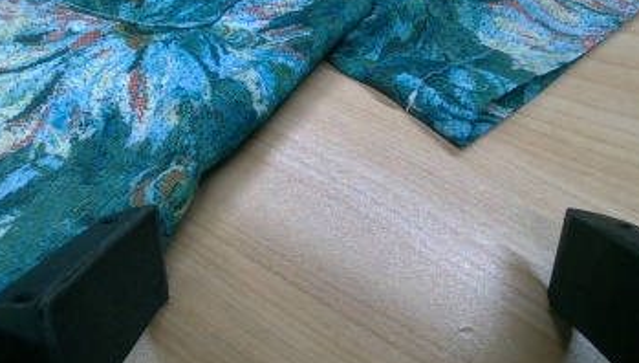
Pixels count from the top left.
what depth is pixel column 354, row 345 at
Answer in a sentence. From where the picture was taken, pixel column 354, row 345 is about 90 mm away.
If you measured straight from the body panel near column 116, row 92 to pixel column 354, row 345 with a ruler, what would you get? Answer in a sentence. A straight line from the body panel near column 116, row 92 to pixel column 354, row 345 would be 93 mm long.
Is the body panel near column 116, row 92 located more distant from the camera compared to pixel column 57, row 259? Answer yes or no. Yes
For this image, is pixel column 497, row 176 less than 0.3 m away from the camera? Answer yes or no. Yes
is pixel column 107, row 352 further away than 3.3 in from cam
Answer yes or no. No
